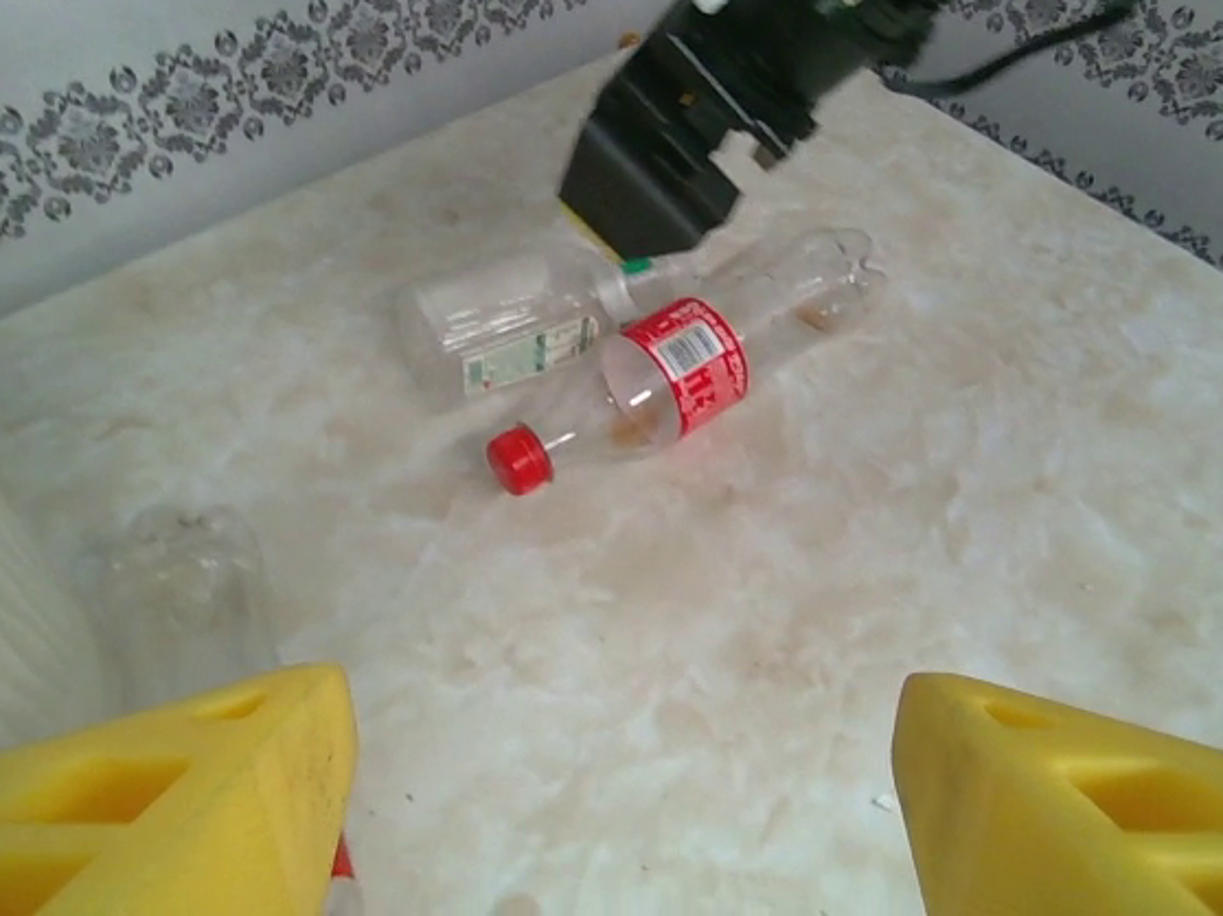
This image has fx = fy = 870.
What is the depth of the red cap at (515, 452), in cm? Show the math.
Actual size ≈ 3.0 cm
Opposite edges: (504, 431), (534, 490)
Apparent size = √((534 − 504)² + (490 − 431)²) = 66 px
Depth = focal length × actual size / apparent size = 870 × 3.0 / 66 = 39.5 cm
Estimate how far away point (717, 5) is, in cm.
29.0
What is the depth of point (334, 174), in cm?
57.2
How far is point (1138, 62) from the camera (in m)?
0.607
